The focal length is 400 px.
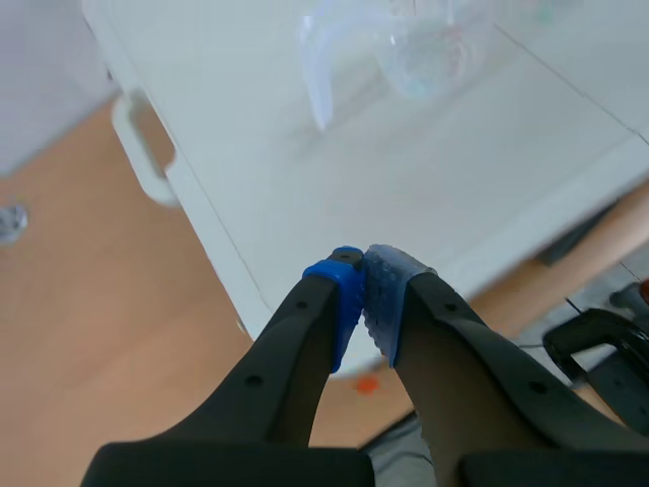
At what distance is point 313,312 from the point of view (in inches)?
3.59

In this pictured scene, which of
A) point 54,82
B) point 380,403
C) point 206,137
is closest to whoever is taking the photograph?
point 206,137

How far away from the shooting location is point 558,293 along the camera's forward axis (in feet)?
1.436

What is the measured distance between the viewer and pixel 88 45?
2.144 ft

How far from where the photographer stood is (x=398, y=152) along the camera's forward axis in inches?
11.06

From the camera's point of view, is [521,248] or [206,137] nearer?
[521,248]

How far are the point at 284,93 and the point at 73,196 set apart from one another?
0.524m

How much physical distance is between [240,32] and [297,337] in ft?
1.171

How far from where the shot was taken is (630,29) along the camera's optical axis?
0.265 m

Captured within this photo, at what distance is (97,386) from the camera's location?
1.760 feet

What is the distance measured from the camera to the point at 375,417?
44.6 centimetres

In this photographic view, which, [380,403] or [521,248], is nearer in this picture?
[521,248]

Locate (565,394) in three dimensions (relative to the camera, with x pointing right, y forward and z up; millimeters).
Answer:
(39, 65, -24)

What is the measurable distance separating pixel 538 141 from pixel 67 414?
2.076ft

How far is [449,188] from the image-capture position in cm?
26.4

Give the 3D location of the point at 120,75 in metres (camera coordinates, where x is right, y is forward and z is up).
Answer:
(-0.198, 0.376, 0.168)

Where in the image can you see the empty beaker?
(427,46)

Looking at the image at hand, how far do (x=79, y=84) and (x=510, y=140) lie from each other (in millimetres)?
738
